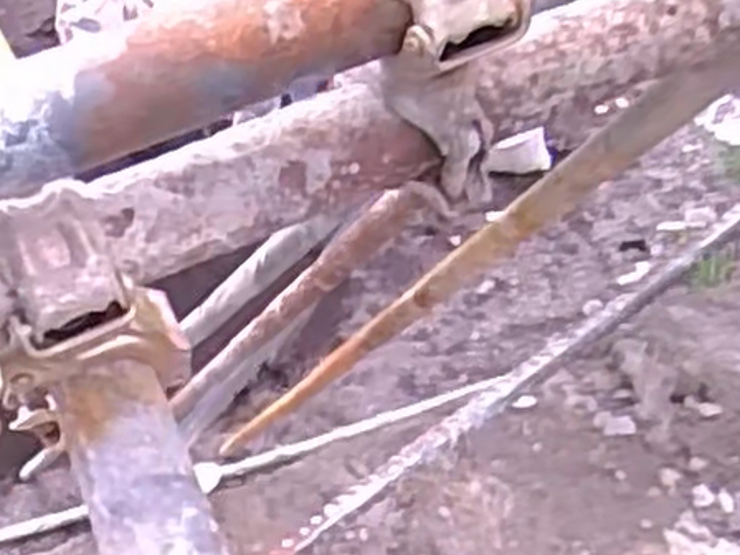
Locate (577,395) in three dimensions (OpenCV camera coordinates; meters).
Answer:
(0.096, 0.055, 0.538)

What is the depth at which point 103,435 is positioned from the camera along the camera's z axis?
0.459 m

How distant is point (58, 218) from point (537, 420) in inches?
9.25

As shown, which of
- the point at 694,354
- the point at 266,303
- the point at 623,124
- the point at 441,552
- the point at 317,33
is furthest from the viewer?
the point at 266,303

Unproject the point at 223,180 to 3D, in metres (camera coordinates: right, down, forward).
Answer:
(-0.060, -0.039, 0.455)

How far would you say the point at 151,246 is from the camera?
445 millimetres

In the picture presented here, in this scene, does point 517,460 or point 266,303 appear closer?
point 517,460

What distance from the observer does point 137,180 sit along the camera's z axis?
1.471ft

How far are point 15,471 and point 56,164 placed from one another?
72.6cm

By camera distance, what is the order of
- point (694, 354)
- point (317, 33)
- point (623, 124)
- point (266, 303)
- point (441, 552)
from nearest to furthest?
point (317, 33)
point (441, 552)
point (694, 354)
point (623, 124)
point (266, 303)

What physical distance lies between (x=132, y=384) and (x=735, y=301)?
0.970ft

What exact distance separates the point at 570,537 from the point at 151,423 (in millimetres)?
181

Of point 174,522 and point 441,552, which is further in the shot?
point 441,552

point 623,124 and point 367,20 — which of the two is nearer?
point 367,20

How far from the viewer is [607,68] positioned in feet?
1.695

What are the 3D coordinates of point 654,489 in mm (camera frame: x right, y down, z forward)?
(122, 92, 502)

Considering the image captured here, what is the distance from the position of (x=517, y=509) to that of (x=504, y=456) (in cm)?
2.8

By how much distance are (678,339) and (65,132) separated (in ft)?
1.002

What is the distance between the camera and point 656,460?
1.675 feet

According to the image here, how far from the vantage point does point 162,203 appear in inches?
17.63

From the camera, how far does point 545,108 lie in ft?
1.668

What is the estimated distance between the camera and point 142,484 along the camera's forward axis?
1.451 feet

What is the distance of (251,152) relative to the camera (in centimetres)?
46.0
